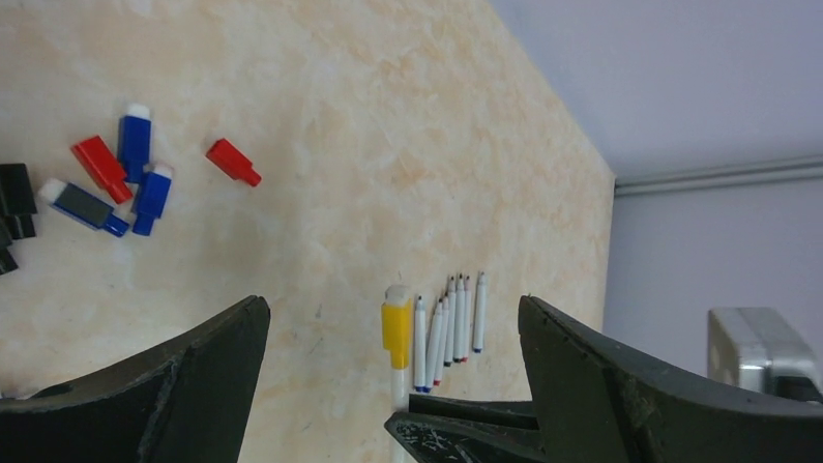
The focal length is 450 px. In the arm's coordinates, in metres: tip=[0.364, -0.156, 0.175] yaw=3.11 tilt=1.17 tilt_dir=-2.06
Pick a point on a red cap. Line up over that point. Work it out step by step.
Red cap: pixel (95, 157)
Where the gripper would land: (189, 300)
Error right in the picture: about -0.055 m
Error up in the picture: about 0.069 m
Picture right, in the arm's axes = (cos(yaw), sin(yaw)) = (cos(3.11), sin(3.11)) = (-1.000, 0.032)
Picture up, in the arm's axes = (-sin(yaw), cos(yaw)) = (-0.032, -1.000)
Move = error right * picture right + error up * picture up = -0.055 * (-1.000, 0.032) + 0.069 * (-0.032, -1.000) = (0.053, -0.071) m
New position = tip + move = (0.364, -0.156) + (0.053, -0.071) = (0.417, -0.227) m
Length of the move = sqrt(0.053^2 + (-0.071)^2) = 0.089 m
Lined up before moving (within 0.02 m)? 0.089 >= 0.02, so no
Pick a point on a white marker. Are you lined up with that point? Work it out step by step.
White marker: pixel (482, 279)
Where the gripper would land: (189, 300)
Error right in the picture: about 0.308 m
Error up in the picture: about 0.021 m
Picture right, in the arm's axes = (cos(yaw), sin(yaw)) = (cos(3.11), sin(3.11)) = (-1.000, 0.032)
Picture up, in the arm's axes = (-sin(yaw), cos(yaw)) = (-0.032, -1.000)
Move = error right * picture right + error up * picture up = 0.308 * (-1.000, 0.032) + 0.021 * (-0.032, -1.000) = (-0.309, -0.011) m
New position = tip + move = (0.364, -0.156) + (-0.309, -0.011) = (0.055, -0.167) m
Length of the move = sqrt((-0.309)^2 + (-0.011)^2) = 0.309 m
Lined up (within 0.02 m)? 0.309 >= 0.02, so no
